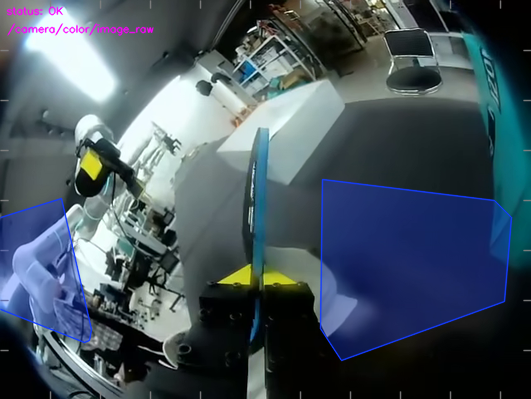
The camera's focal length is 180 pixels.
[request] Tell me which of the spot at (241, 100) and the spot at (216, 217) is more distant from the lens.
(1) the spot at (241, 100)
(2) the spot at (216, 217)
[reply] (1)
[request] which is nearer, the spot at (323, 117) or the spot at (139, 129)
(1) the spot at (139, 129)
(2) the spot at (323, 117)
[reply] (2)
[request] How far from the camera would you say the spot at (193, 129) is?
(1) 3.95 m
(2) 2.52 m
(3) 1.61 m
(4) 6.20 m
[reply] (1)
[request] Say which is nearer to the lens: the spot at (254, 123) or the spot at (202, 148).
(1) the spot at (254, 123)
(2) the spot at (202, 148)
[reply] (1)
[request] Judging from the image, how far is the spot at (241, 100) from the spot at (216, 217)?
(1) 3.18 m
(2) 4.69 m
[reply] (2)
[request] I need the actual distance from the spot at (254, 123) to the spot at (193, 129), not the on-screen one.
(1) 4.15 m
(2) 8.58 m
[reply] (1)
